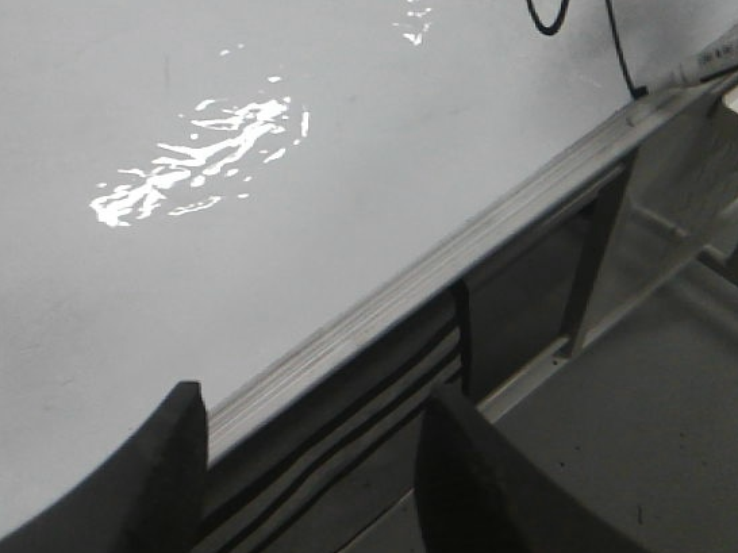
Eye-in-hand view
the marker horizontal side vs hand:
Right
fingertips to the marker along approach axis:
0.25 m
